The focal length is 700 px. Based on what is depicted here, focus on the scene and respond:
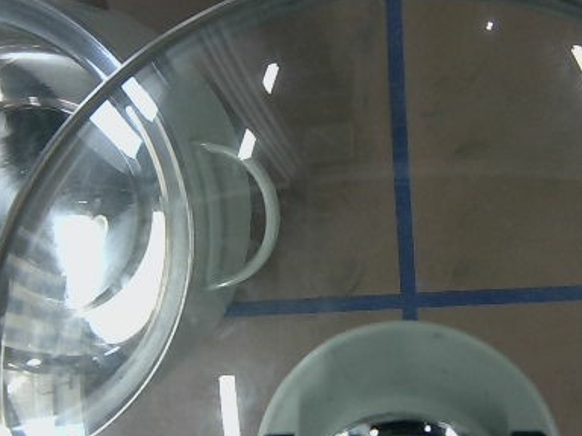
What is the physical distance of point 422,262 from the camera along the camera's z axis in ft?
1.417

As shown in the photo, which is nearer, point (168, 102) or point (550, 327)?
point (168, 102)

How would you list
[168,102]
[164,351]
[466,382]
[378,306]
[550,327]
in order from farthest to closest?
[550,327] → [378,306] → [164,351] → [168,102] → [466,382]

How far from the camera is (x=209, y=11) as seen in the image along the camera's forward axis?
0.197 meters

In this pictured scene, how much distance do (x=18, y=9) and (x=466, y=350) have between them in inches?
10.59

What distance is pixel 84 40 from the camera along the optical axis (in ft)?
1.057

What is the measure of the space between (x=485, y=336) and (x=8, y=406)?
30.8cm

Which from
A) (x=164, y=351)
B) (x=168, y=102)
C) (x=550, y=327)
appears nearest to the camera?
(x=168, y=102)

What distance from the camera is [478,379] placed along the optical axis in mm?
150

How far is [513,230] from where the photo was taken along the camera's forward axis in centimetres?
42.5

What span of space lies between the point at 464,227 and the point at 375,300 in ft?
0.237

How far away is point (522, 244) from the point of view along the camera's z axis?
0.430 metres

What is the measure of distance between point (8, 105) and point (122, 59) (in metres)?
0.137

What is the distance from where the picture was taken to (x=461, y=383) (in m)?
0.149

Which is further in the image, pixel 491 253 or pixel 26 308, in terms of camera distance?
pixel 491 253

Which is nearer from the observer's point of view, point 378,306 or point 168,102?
point 168,102

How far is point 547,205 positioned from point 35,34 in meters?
0.290

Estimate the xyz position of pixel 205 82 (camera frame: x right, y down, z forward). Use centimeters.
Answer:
(-2.6, -4.1, 21.6)

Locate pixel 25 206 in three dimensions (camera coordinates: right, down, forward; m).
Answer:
(-0.075, -0.003, 0.205)

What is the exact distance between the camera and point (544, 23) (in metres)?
0.186

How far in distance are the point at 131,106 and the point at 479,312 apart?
0.999ft

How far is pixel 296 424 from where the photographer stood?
15.2 cm

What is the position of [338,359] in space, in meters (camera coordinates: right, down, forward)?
(0.011, 0.032, 0.156)
